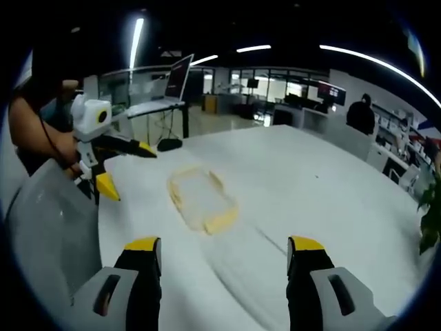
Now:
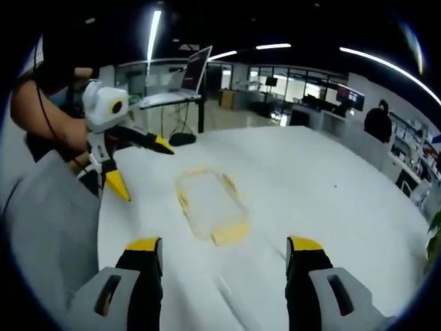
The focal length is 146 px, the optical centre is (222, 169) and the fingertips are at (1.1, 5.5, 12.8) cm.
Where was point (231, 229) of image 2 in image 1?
[221, 220]
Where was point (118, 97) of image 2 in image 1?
[102, 107]
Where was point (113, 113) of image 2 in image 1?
[99, 122]
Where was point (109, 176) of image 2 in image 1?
[99, 178]
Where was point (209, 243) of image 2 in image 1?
[203, 233]
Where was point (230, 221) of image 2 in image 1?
[220, 213]
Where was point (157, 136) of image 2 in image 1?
[140, 142]
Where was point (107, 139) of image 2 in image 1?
[95, 149]
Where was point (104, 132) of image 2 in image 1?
[91, 141]
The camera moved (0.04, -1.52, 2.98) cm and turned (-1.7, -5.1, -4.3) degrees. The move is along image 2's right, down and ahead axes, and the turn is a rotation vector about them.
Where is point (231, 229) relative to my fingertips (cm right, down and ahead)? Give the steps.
Match in image 1: (221, 220)
Lens distortion: too large to triangulate
Depth ~ 23.1 cm
Right of the camera ~ 1.6 cm
Down from the camera ~ 10.1 cm
From the fingertips = (right, down, depth) - fingertips = (1.6, 10.1, 23.1) - (1.1, 5.5, 12.8) = (0.5, 4.6, 10.3) cm
Would the fingertips close on that exact spot? no
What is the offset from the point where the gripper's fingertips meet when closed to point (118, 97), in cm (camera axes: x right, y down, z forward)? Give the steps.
Match in image 1: (102, 107)
Lens distortion: too large to triangulate
Depth ~ 16.9 cm
Right of the camera ~ -16.7 cm
Down from the camera ~ -11.6 cm
From the fingertips = (right, down, depth) - fingertips = (-16.7, -11.6, 16.9) - (1.1, 5.5, 12.8) = (-17.8, -17.1, 4.1) cm
Would the fingertips close on that exact spot? no
